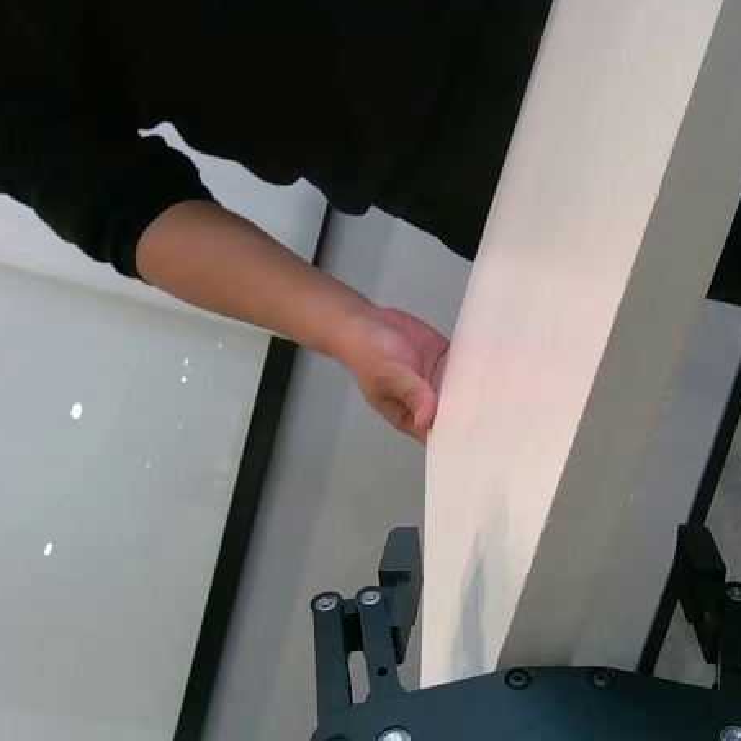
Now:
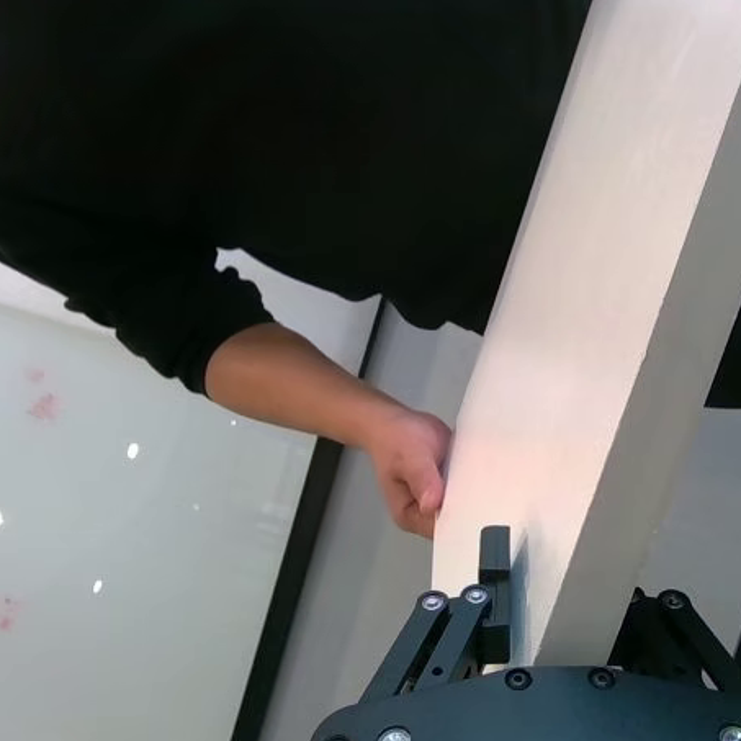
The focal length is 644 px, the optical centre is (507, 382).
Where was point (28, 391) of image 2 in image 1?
out of view
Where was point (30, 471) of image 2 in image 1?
out of view
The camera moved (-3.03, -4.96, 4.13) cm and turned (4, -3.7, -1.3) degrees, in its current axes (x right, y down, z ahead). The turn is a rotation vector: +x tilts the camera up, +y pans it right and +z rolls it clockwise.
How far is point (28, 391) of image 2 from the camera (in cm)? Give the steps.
Same point in image 1: out of view, so can't triangulate
Estimated depth ≈ 119.2 cm
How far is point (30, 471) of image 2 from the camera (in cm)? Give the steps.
Same point in image 1: out of view, so can't triangulate
Estimated depth ≈ 120.8 cm
